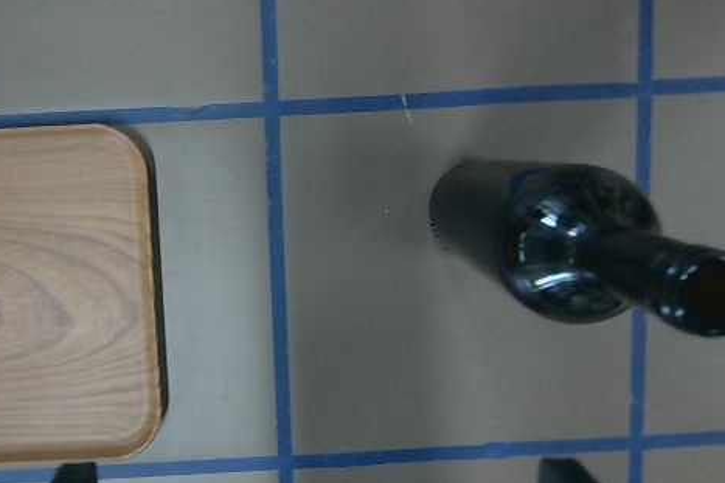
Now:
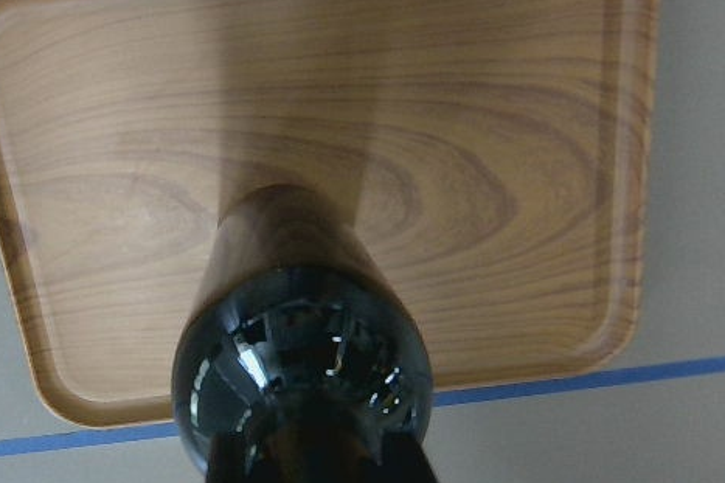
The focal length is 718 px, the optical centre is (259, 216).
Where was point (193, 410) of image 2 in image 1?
out of view
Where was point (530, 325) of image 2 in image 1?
[90, 417]
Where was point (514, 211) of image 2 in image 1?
[71, 325]
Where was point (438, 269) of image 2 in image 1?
[17, 365]
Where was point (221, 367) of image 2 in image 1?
out of view
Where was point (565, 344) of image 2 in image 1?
[119, 435]
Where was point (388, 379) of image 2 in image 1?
out of view
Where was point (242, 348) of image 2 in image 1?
out of view
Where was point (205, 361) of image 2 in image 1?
out of view
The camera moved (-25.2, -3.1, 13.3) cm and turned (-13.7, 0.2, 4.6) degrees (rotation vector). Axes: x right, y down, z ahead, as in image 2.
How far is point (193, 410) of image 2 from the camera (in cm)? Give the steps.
Same point in image 1: out of view, so can't triangulate
Depth ≈ 19.1 cm
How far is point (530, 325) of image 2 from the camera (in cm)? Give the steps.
Same point in image 1: (90, 417)
Lens distortion: small
Corrected for the turn = (90, 417) rotated by (13.7, -0.2, -4.6) degrees = (103, 253)
Shift in x = 103 - 530 = -427 px
Pixels from centre = 103 - 259 = -156 px
Depth = (focal length · move right - pixels from centre · move ahead) / shift = (718 · (-25.2) - (-156) · 13.3) / (-427) = (-18093.6 - (-2074.8)) / (-427) = -16018.8 / (-427) = 37.5 cm
